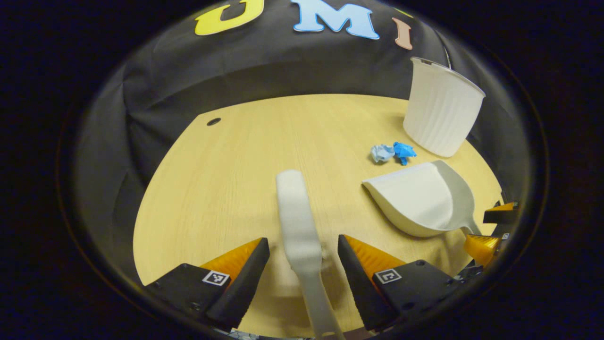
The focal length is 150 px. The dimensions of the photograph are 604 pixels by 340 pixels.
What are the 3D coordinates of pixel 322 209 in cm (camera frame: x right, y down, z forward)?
(3.2, 6.5, 22.4)

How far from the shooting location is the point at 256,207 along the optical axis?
0.752ft

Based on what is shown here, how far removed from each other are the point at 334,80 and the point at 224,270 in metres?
0.73

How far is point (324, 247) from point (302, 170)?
16.0 centimetres

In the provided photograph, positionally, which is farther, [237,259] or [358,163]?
[358,163]

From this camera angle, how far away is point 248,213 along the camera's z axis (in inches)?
8.72

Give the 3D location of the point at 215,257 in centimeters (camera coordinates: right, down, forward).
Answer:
(-13.1, 14.5, 16.6)

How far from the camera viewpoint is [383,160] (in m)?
0.28

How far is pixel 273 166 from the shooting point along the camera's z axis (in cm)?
29.1

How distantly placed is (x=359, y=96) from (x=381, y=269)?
74.4cm

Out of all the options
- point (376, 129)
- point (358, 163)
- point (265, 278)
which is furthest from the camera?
point (376, 129)

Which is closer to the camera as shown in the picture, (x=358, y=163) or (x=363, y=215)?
(x=363, y=215)

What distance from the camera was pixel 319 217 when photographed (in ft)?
0.70

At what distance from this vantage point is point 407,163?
0.29m

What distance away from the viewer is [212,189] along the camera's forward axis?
25.5 cm

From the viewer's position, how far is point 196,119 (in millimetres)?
516

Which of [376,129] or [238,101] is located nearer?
[376,129]

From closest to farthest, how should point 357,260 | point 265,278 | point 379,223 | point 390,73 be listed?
point 357,260
point 265,278
point 379,223
point 390,73

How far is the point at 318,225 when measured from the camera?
20.6cm

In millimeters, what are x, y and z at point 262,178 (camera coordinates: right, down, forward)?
(-74, 13, 271)

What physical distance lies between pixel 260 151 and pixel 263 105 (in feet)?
1.02

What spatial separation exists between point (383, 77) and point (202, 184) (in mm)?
864

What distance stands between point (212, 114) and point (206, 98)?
0.344 feet
